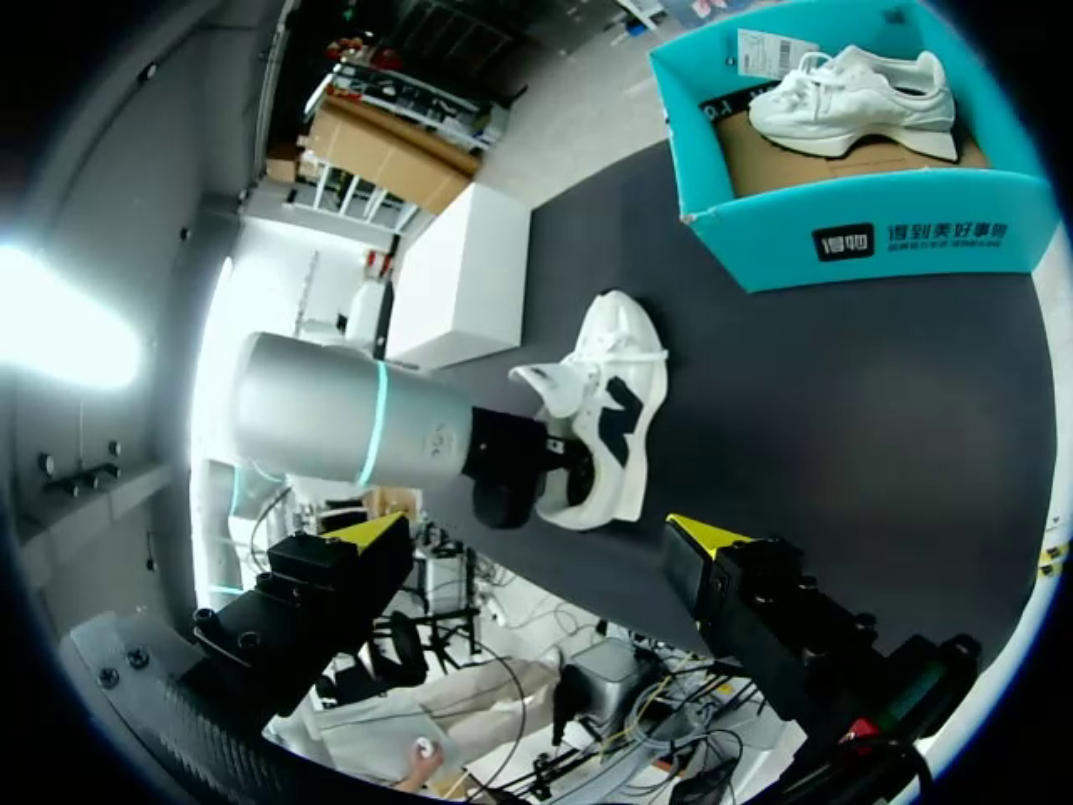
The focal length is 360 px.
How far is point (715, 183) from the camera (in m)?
0.284
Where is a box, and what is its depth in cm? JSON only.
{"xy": [347, 141], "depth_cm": 233.2}
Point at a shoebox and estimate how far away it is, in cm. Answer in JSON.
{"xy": [788, 218], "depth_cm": 18.8}
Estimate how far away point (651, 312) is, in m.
0.428
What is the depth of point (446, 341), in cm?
61.4
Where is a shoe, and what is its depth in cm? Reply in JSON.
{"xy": [606, 393], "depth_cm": 37.9}
